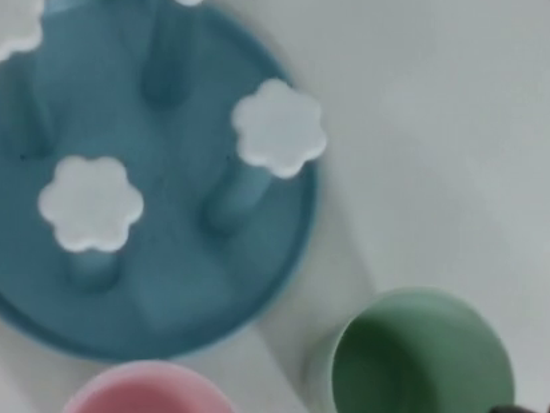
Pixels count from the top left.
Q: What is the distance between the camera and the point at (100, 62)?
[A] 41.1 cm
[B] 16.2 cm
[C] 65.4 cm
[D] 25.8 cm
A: A
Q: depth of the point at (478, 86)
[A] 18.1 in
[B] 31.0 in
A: A
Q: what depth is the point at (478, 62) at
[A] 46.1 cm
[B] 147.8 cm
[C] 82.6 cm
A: A
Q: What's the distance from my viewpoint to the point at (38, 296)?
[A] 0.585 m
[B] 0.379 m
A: B
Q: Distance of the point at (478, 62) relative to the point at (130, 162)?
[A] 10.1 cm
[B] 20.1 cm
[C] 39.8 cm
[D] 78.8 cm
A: B
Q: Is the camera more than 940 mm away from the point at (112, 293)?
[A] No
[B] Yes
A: A
